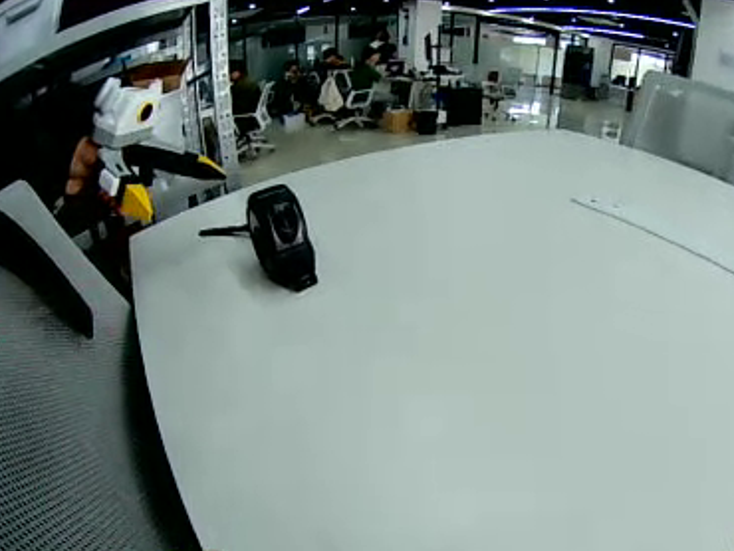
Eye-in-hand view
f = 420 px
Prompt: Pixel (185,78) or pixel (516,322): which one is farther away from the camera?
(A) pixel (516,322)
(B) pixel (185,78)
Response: B

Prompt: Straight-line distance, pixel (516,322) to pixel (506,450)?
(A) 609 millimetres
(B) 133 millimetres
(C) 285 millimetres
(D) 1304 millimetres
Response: B

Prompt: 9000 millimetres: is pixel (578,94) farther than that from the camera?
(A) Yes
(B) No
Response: B

